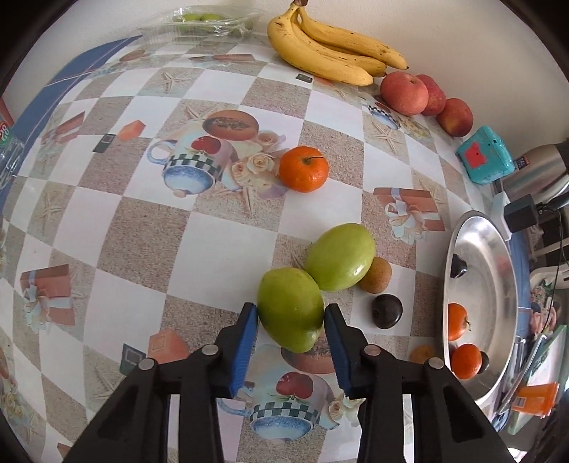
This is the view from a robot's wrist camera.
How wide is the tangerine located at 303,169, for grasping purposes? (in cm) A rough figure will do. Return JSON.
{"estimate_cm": 4}
